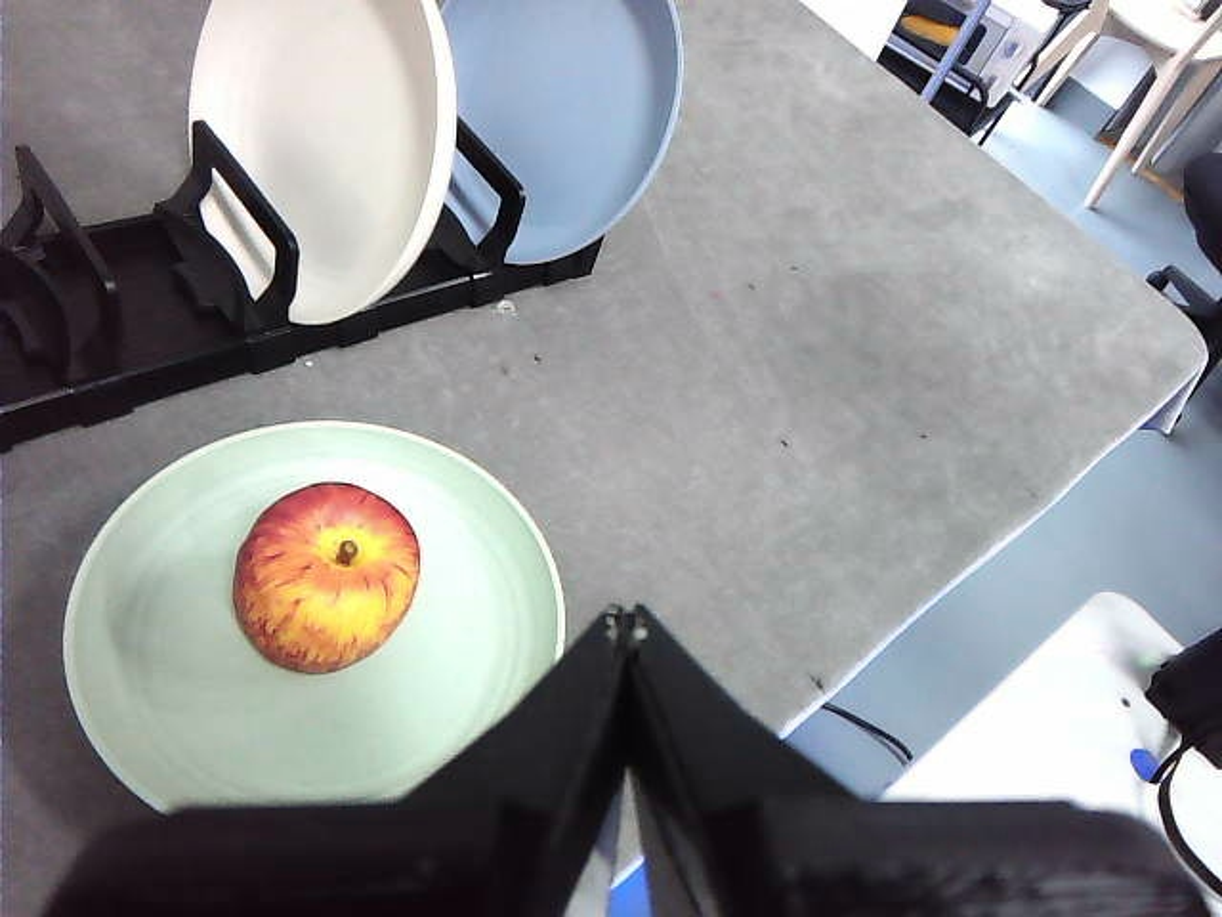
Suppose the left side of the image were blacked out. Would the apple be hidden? Yes
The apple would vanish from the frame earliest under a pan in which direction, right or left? Right
